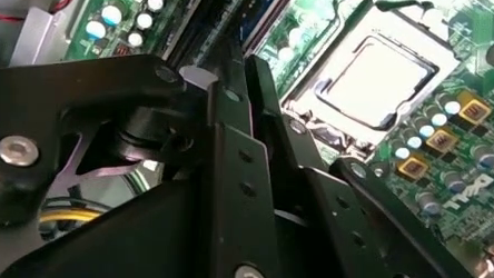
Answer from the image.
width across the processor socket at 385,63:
56 mm
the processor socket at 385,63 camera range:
179 mm
